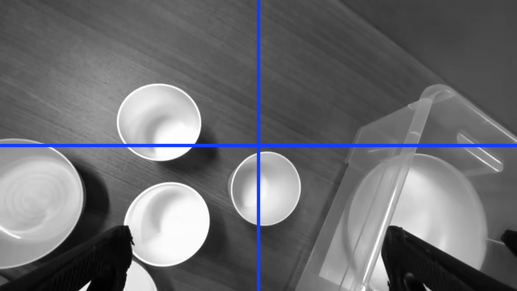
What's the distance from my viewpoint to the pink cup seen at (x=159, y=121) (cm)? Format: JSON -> {"value_cm": 33.0}
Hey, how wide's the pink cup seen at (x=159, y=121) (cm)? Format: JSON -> {"value_cm": 7.8}
